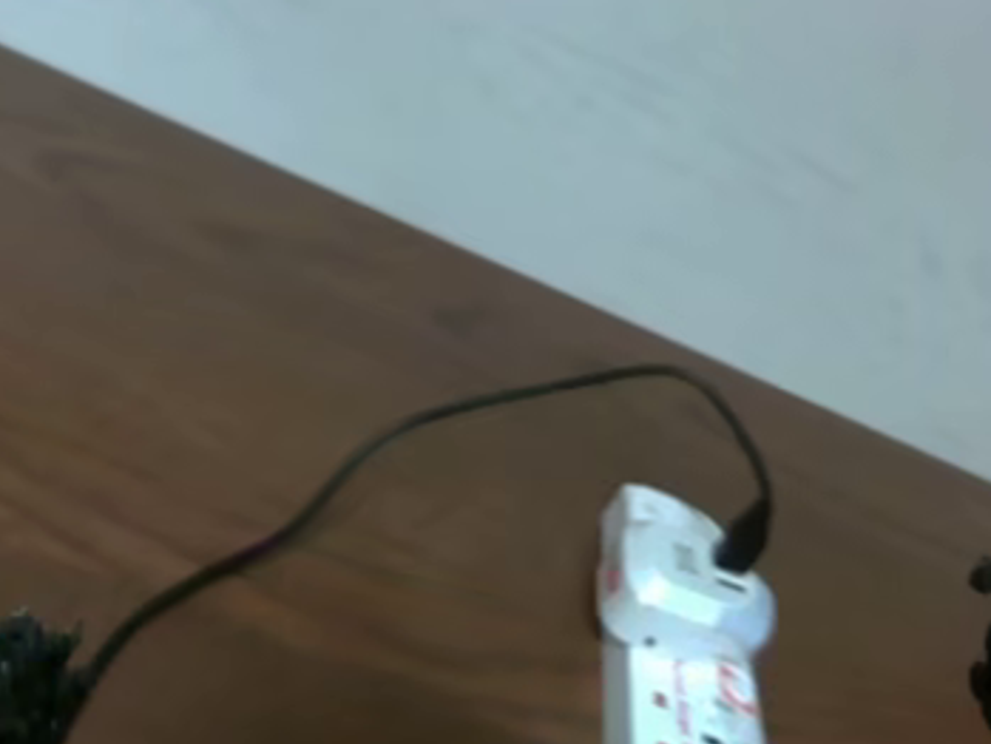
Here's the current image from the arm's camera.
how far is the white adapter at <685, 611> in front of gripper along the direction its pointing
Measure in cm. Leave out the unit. 21.7
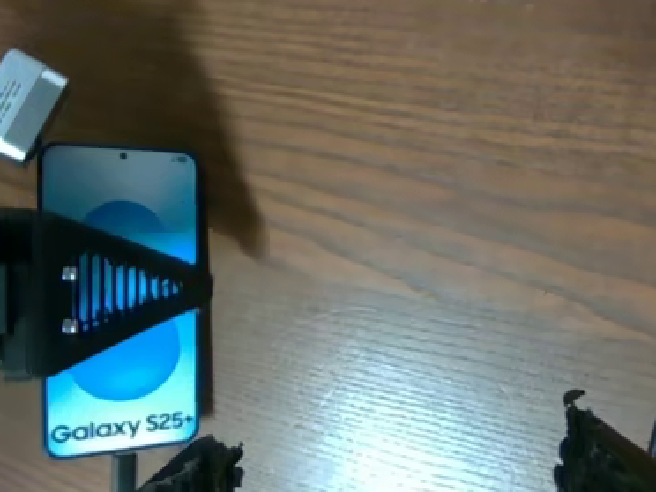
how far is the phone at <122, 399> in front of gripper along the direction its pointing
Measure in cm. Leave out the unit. 15.1
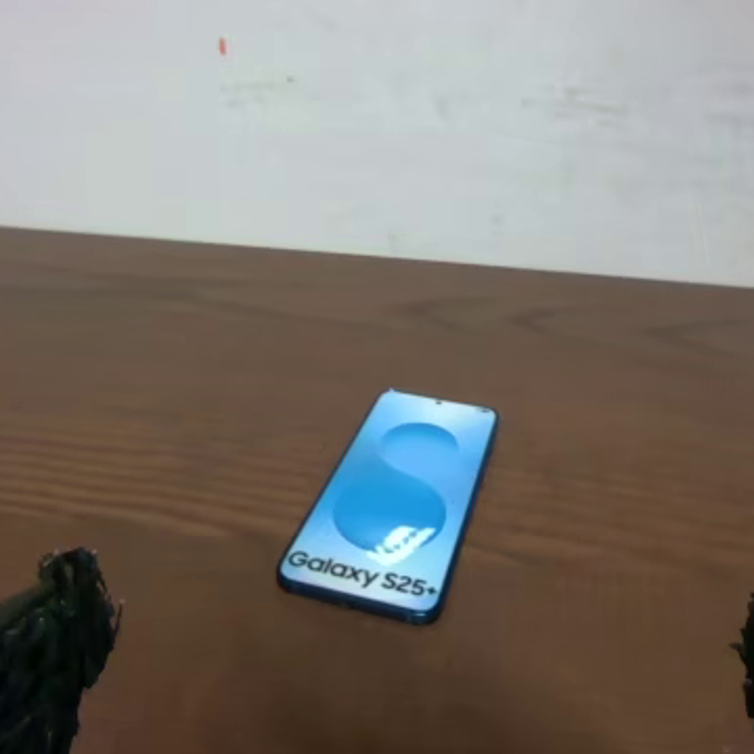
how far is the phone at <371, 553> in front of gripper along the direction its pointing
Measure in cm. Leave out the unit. 16.9
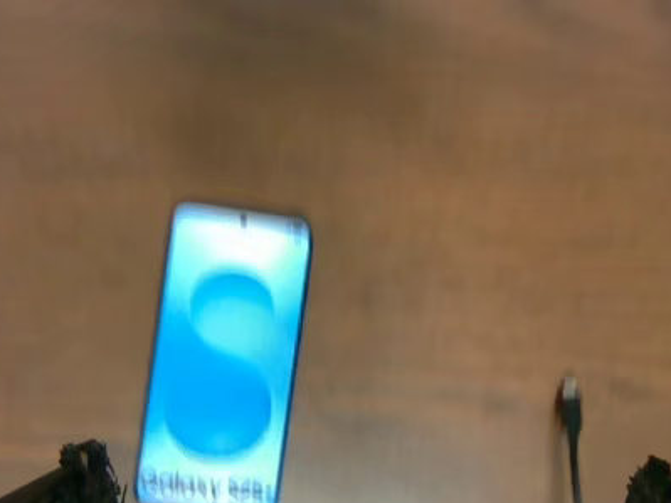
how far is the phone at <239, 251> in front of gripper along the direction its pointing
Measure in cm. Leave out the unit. 19.8
